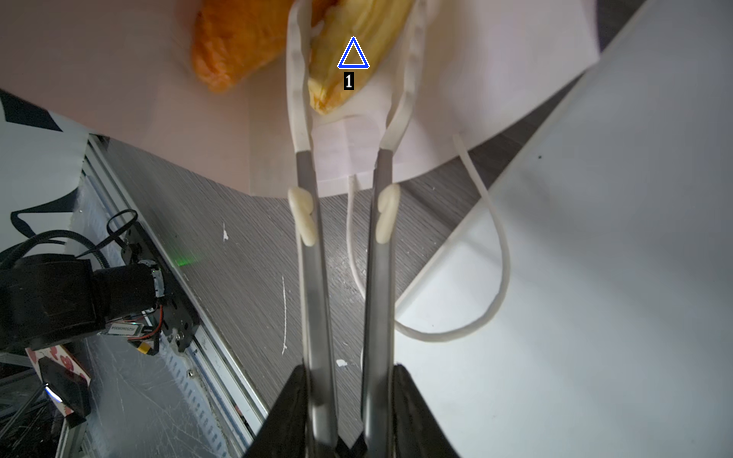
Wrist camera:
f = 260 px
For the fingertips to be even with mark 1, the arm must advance 4.8 inches.
